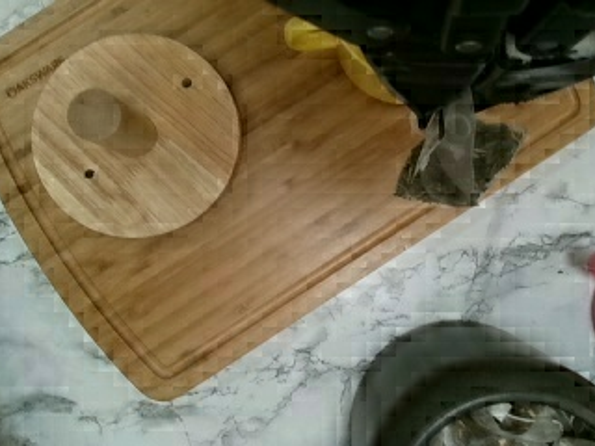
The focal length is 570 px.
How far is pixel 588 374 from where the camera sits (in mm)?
426

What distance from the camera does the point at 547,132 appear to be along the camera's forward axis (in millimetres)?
425

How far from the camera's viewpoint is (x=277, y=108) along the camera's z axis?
42.5cm

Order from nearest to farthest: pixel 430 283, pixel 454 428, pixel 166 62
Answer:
pixel 454 428, pixel 166 62, pixel 430 283

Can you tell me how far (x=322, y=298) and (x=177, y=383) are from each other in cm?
12.1

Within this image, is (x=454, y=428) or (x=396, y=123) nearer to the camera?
(x=454, y=428)

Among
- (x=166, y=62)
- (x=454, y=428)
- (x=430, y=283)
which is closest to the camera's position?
(x=454, y=428)

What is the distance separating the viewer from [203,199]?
1.318 feet

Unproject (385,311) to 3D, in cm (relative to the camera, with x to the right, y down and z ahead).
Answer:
(6.8, 6.8, 43.6)

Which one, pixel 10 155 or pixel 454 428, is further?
pixel 10 155

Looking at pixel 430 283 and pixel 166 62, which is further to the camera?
pixel 430 283

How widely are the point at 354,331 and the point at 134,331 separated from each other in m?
0.161

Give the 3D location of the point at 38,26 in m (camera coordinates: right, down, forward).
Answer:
(-0.194, -0.148, 0.446)

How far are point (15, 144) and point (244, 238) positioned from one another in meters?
0.182

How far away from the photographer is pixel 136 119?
371mm

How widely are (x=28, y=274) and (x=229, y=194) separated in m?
0.167

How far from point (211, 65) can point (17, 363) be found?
0.877 feet

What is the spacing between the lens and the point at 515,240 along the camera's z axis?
0.430 m

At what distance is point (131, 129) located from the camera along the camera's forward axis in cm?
36.1

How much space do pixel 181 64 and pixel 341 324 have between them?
0.222 meters

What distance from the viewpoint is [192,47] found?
43.1cm

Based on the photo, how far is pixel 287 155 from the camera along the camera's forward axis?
1.391 feet

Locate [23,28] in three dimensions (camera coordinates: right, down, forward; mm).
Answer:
(-206, -147, 448)
